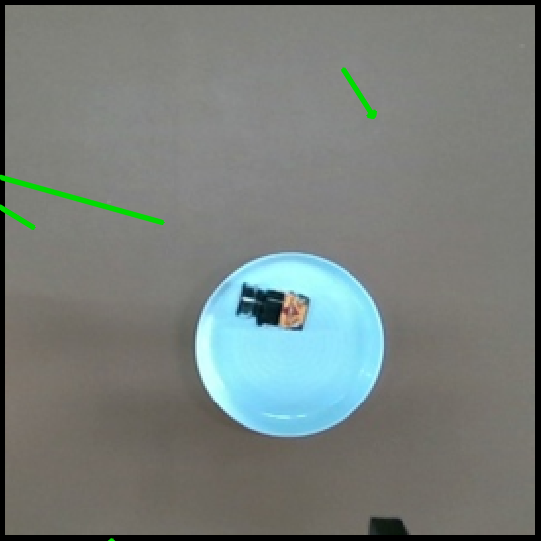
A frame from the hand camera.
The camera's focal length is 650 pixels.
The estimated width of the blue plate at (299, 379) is 7.3 in.
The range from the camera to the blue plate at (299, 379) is 26.2 in.
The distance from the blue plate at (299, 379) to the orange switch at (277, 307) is 3.4 in.
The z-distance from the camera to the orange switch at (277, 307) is 24.8 in.
